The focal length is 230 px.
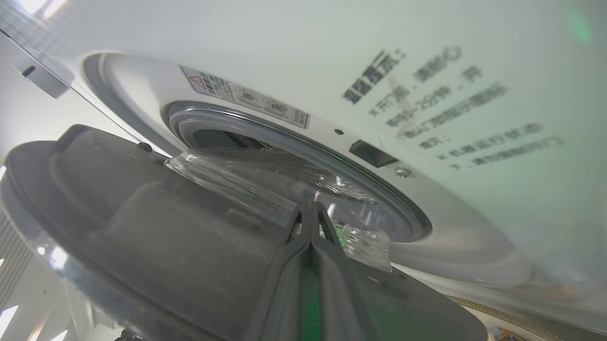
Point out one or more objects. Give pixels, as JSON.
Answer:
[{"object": "gasket", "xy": [284, 137]}, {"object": "washing machine door", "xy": [142, 227]}]

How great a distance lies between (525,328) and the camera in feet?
0.91
